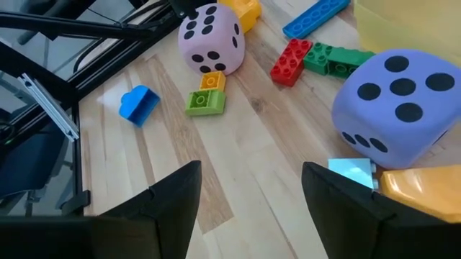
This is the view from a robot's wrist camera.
teleop here, will the blue block seen at x=140, y=100 fit between the pads at 30 mm open? Return a boolean. -> False
In this picture, how far from the camera is the blue block seen at x=140, y=100? -> I'd estimate 389 mm.
i need the depth for the orange-yellow block seen at x=425, y=188 -> The depth is 190 mm.
hey which is further back, the purple die seen at x=397, y=107 or the pink die seen at x=212, y=39 -> It would be the pink die.
